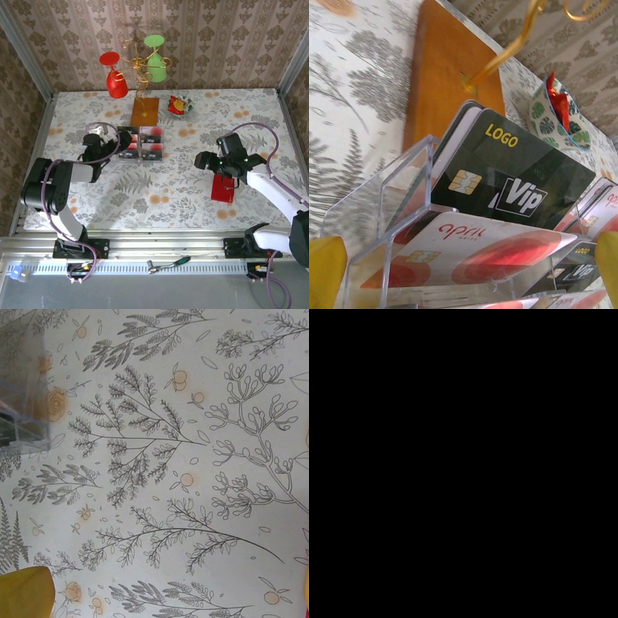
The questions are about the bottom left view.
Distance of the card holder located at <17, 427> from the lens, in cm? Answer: Depth: 24.0 cm.
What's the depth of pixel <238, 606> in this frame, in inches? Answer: It's about 7.0 in away.
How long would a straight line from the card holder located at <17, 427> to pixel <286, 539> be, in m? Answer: Roughly 0.215 m.
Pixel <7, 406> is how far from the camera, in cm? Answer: Somewhere near 23.1 cm.
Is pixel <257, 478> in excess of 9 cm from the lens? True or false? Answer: True.
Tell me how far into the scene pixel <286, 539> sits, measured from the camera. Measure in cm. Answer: Estimated at 16.4 cm.
